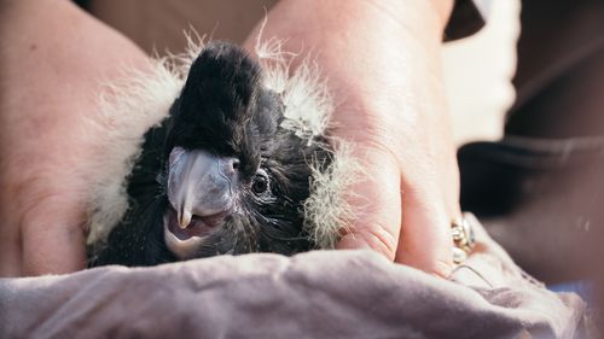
I'd like the distance from the camera to the black cockatoo chick. Answer in a sentence.

The distance between the lens and the black cockatoo chick is 447 millimetres.

Which is at a greater distance from the camera, the surface at (375, 23) or the surface at (219, 87)? Answer in a sentence.

Comparing the surface at (375, 23) with the surface at (219, 87), the object at greater depth is the surface at (375, 23).

What's the distance to the gold ring from the camera position? Tell me briefly.

The scene depth at the gold ring is 513 millimetres.

If I'm looking through this camera, how far away is the surface at (384, 33)? Answer in a sentence.

In camera coordinates, the surface at (384, 33) has a depth of 518 millimetres.

